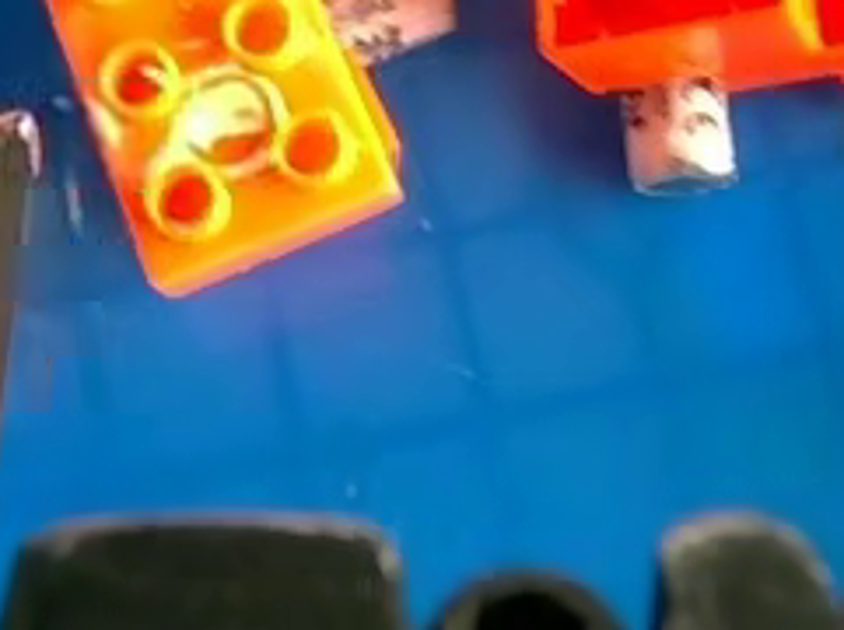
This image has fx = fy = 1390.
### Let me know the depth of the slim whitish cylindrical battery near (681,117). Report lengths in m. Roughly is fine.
0.18

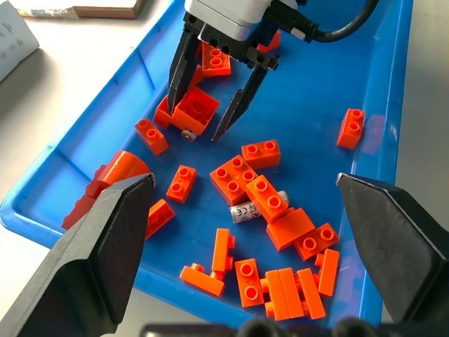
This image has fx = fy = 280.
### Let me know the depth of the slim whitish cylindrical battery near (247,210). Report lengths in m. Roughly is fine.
0.20

